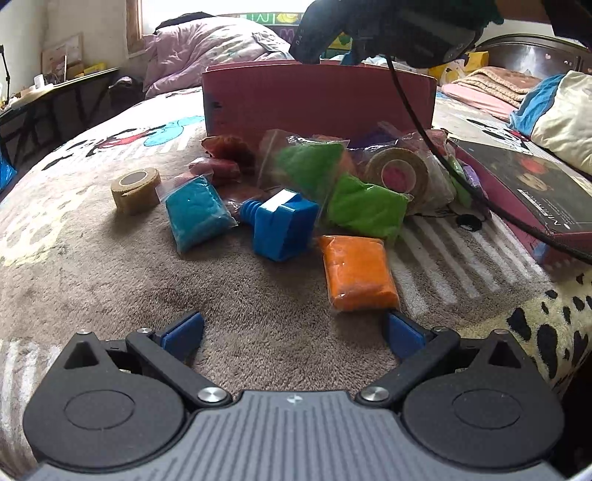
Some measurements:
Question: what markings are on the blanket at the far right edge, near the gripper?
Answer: It has black spots on a pale yellowish background.

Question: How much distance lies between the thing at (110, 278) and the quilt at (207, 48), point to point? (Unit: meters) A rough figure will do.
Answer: About 1.25 m.

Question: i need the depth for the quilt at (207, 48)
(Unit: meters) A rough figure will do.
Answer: About 0.97 m.

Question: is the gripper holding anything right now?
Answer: No, the jaws are open with nothing between them.

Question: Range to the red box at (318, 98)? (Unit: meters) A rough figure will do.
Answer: About 0.25 m.

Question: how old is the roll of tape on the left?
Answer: Can't tell its age from a photo.

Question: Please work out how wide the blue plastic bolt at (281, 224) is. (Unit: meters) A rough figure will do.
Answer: About 0.04 m.

